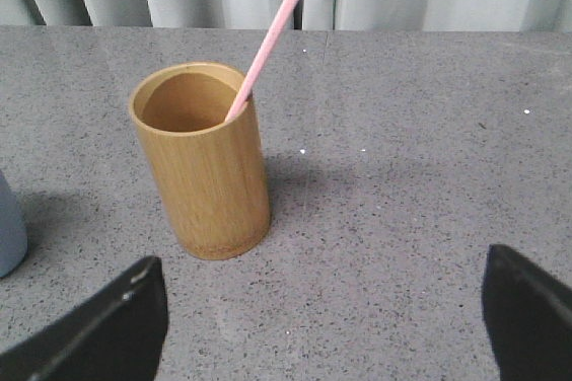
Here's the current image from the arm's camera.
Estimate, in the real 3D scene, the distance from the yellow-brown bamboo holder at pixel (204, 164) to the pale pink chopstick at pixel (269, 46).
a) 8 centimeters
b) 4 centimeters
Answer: a
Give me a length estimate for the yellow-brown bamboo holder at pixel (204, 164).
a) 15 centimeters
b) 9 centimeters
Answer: a
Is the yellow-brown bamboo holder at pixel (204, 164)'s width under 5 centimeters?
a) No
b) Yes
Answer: a
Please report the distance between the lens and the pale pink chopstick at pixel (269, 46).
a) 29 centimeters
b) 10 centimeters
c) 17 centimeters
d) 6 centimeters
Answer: a
